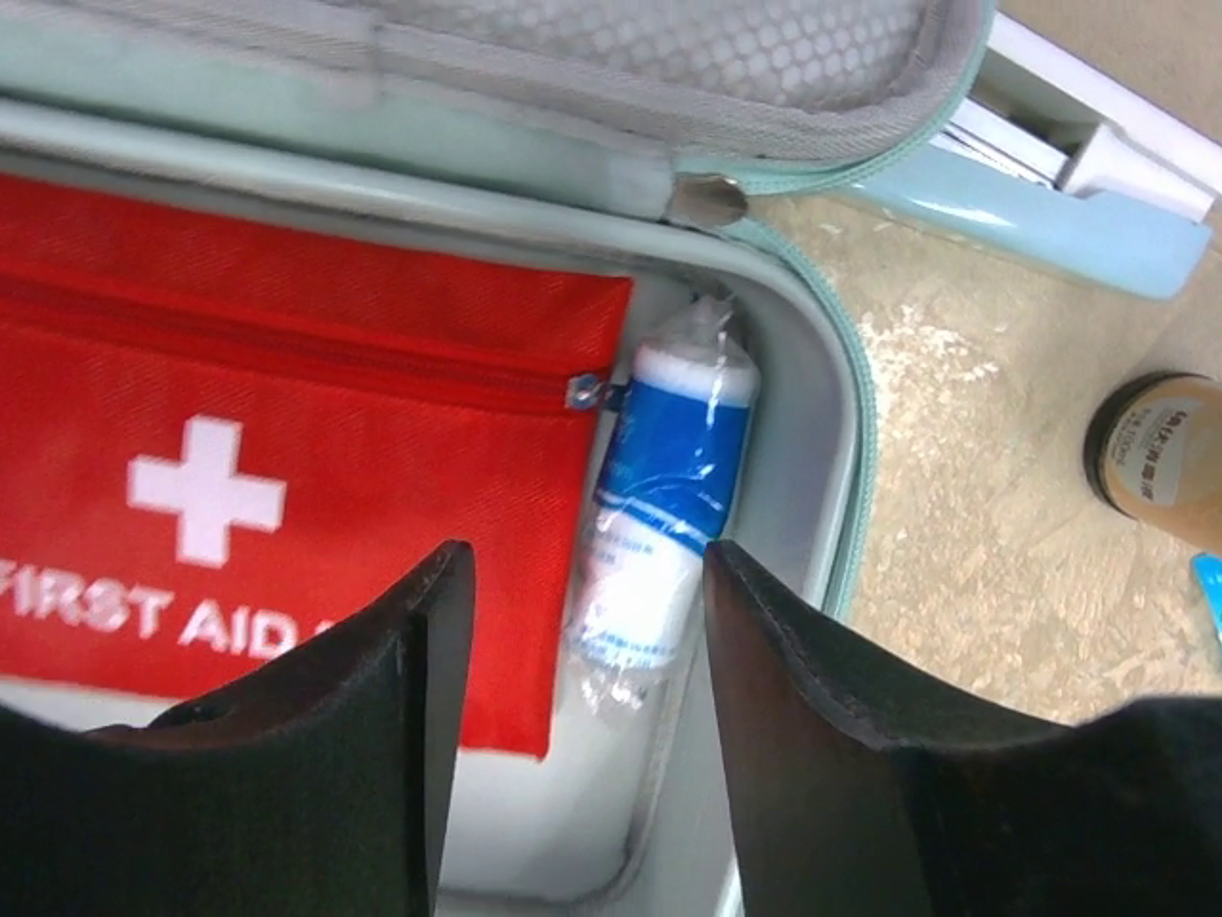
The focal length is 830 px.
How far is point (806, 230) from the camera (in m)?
0.226
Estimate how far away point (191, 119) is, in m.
0.130
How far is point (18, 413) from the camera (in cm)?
19.5
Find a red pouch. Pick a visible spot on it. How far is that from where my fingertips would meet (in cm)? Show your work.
Where the fingertips would meet: at (588, 557), depth ≈ 15.0 cm
Red pouch: at (197, 409), depth ≈ 19.5 cm
Forward = object depth - fingertip depth = 19.5 - 15.0 = 4.5 cm
Right of the fingertips ≈ -9.3 cm
Down from the fingertips ≈ -3.0 cm
Straight-line distance = sqrt(forward^2 + right^2 + down^2) = sqrt(4.5^2 + (-9.3)^2 + (-3.0)^2) = 10.8 cm
